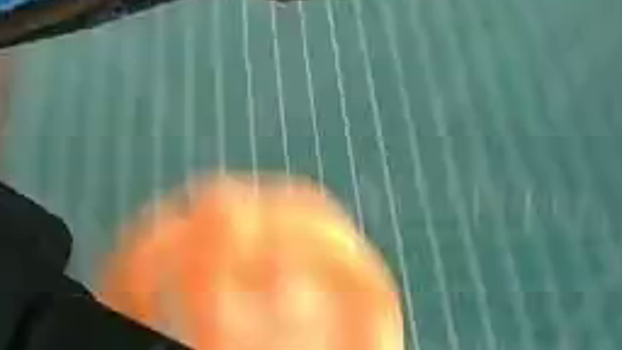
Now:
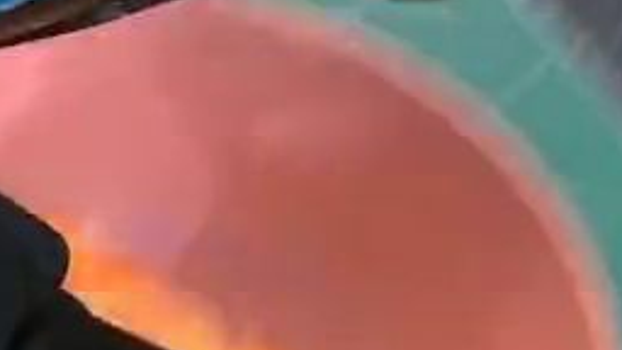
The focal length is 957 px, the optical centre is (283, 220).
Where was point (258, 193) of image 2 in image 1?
out of view
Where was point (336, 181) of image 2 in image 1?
out of view
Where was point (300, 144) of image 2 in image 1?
out of view
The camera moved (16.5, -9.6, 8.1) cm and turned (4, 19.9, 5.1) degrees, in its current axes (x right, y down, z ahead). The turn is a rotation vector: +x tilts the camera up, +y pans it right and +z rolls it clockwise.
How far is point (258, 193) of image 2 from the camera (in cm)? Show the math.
Match in image 1: out of view, so can't triangulate
Estimated depth ≈ 29.1 cm
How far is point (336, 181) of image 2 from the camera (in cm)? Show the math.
Match in image 1: out of view, so can't triangulate
Estimated depth ≈ 28.3 cm
